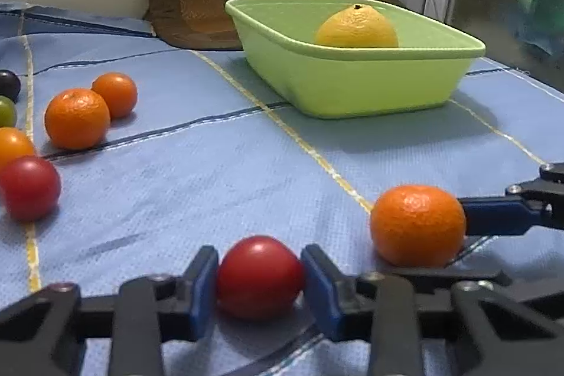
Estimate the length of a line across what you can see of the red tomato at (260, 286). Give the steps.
Actual span ≈ 3.0 cm
Edge pixels: (260, 235), (260, 321)
Span in pixels = 321 - 235 = 86 px
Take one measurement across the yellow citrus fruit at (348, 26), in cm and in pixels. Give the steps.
Actual span ≈ 6.0 cm
Edge pixels: (319, 26), (394, 26)
Span in pixels = 394 - 319 = 75 px
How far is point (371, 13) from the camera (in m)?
0.33
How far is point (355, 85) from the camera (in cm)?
27.7
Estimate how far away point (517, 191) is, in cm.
17.6
